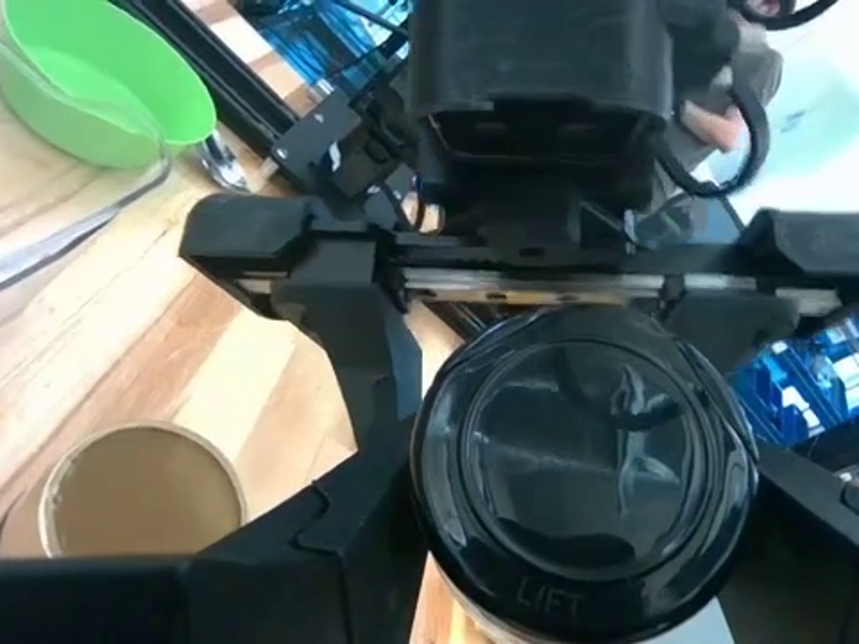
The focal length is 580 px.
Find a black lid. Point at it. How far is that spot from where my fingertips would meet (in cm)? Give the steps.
Where the fingertips would meet: pixel (565, 429), depth ≈ 11.0 cm
Black lid: pixel (589, 474), depth ≈ 7.3 cm
Ahead = object depth - fingertip depth = 7.3 - 11.0 = -3.7 cm
Right of the fingertips ≈ 0.0 cm
Down from the fingertips ≈ 0.0 cm
Total distance = √(ahead² + right² + down²) = √((-3.7)² + 0.0² + 0.0²) = 3.7 cm
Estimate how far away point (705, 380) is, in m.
0.079
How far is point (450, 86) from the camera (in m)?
0.108
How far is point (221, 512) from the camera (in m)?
0.186
